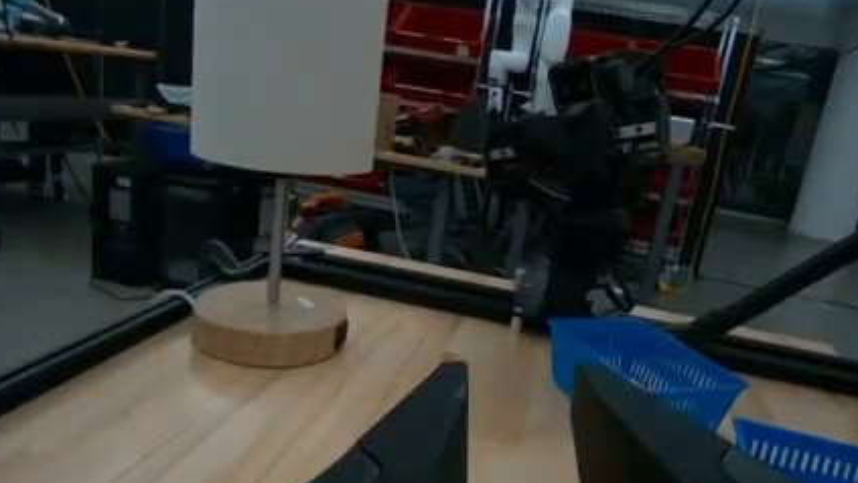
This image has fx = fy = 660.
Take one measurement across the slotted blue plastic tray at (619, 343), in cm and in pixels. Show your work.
True span ≈ 16.7 cm
Edges: (553, 346), (740, 390)
Span in pixels = √((740 − 553)² + (390 − 346)²) = 192 px
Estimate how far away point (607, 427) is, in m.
0.086
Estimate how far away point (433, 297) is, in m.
0.778
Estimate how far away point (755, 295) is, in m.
0.717
